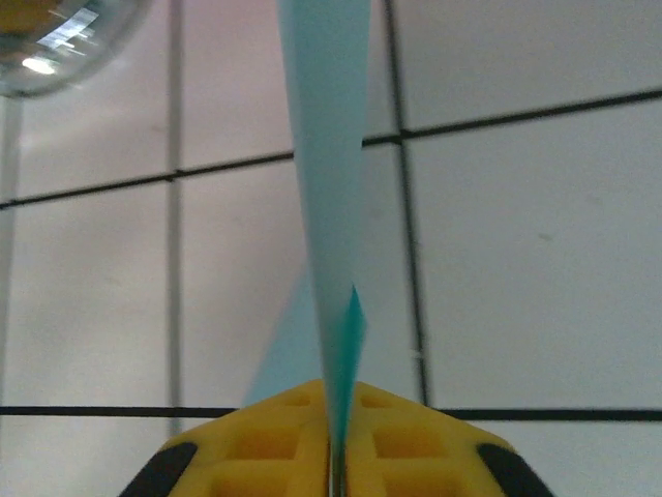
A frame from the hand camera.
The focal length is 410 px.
Operator: Which is nearer to us in this shot, the spot at pixel 569,154 or the spot at pixel 198,378?
Robot: Of the spot at pixel 569,154 and the spot at pixel 198,378, nearest the camera position is the spot at pixel 569,154.
Operator: How far apart, point to point, are the spot at pixel 214,244 and the spot at pixel 410,104?
Robot: The direct distance between the spot at pixel 214,244 and the spot at pixel 410,104 works out to 3.8 in.
Operator: i need the depth for the spot at pixel 78,294
Robot: The spot at pixel 78,294 sits 7.4 in from the camera.
Operator: Okay, the spot at pixel 191,18 versus the spot at pixel 410,104: which one's closer to the camera?
Robot: In the comparison between the spot at pixel 191,18 and the spot at pixel 410,104, the closer to the camera is the spot at pixel 410,104.
Operator: Would you say the spot at pixel 214,244 lies more than 3 in from where the camera is?
Robot: yes
Operator: Report the depth value at the spot at pixel 514,57.
Robot: The distance from the camera to the spot at pixel 514,57 is 5.8 in.
